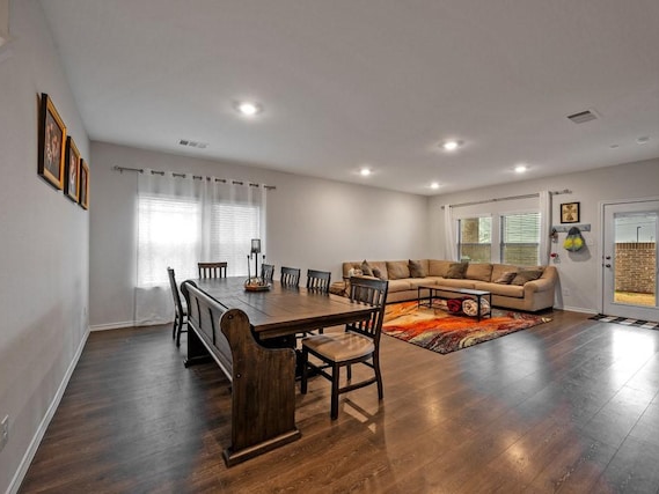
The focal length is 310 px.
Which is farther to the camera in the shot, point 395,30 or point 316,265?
point 316,265

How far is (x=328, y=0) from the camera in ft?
5.88

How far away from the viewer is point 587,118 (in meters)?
3.42

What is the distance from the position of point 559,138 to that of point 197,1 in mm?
4370

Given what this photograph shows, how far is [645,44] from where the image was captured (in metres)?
2.22

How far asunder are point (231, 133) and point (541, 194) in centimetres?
589

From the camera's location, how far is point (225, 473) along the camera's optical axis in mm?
1615

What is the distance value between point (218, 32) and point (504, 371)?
3727 mm

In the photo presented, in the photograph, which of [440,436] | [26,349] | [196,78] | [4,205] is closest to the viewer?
[4,205]

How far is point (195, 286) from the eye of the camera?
9.82 ft

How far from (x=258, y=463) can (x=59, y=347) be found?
1870 mm

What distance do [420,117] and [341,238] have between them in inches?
142

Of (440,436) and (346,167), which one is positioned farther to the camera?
(346,167)

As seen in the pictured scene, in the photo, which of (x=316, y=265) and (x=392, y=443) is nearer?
(x=392, y=443)

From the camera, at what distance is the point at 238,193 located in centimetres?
516

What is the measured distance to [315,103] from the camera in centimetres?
306

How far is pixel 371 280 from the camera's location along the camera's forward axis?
2.57m

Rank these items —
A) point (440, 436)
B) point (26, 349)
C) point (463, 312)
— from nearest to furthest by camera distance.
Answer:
point (26, 349) → point (440, 436) → point (463, 312)

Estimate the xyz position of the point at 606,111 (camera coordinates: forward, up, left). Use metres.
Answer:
(3.27, 1.41, -2.87)

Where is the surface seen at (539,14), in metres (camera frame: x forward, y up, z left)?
(1.92, 1.43, -1.28)

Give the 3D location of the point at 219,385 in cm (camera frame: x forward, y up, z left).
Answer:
(260, -118, 94)

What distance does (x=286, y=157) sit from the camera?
4.88m

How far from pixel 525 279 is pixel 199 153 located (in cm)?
617
